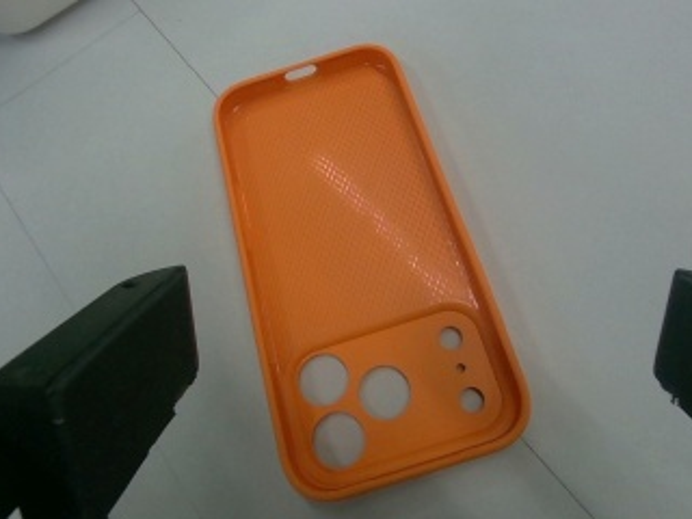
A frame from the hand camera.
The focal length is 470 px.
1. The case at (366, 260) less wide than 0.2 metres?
yep
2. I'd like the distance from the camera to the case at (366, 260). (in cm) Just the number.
16.5
